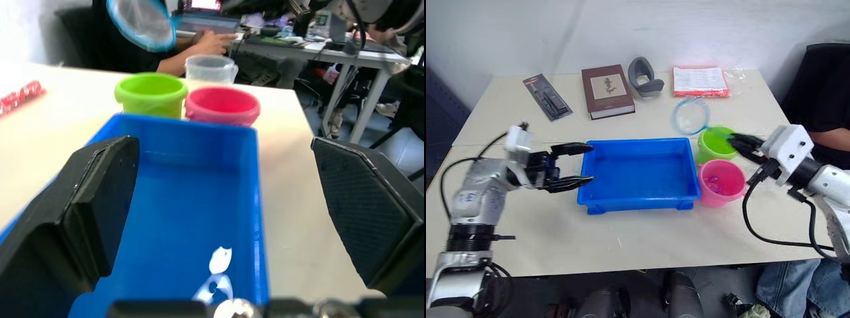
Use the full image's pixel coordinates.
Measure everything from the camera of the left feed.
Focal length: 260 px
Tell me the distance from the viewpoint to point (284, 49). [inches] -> 43.6 in
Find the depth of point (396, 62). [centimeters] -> 105.6 cm
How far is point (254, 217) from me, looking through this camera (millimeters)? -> 217 mm
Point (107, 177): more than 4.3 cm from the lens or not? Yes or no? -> yes
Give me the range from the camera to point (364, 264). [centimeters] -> 7.0 cm
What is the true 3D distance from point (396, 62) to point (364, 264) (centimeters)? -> 129.7 cm
